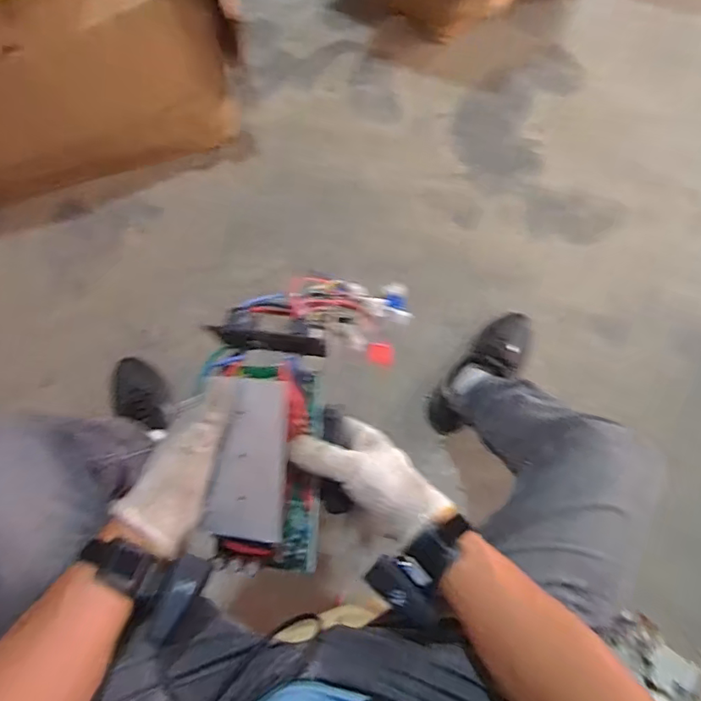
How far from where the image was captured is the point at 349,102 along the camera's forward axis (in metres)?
1.184

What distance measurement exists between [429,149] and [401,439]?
0.633 m

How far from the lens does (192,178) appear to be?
3.701 feet

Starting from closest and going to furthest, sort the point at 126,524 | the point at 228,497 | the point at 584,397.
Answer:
1. the point at 126,524
2. the point at 228,497
3. the point at 584,397

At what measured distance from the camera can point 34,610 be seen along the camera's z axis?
41.0 centimetres

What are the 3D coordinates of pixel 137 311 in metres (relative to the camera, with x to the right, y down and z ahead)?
(-0.439, -0.079, 1.109)

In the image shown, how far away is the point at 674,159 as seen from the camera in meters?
1.155

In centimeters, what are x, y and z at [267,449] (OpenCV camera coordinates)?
(-7.6, 8.9, 48.6)

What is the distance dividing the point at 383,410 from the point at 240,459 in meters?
0.540

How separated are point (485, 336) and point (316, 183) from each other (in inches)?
19.28

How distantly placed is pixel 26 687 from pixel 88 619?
0.054m

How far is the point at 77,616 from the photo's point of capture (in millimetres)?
414

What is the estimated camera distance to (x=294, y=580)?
0.902 meters

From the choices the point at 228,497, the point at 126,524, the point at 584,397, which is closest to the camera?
the point at 126,524

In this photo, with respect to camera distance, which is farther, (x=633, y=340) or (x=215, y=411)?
(x=633, y=340)

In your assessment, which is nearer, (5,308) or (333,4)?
(5,308)

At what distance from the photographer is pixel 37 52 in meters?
0.857

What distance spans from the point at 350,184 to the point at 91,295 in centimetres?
59.2

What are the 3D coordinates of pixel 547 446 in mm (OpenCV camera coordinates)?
(217, 106, 592)

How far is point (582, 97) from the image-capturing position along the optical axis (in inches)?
47.37

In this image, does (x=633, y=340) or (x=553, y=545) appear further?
(x=633, y=340)

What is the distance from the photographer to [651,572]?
95.4cm

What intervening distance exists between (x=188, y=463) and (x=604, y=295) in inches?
36.68
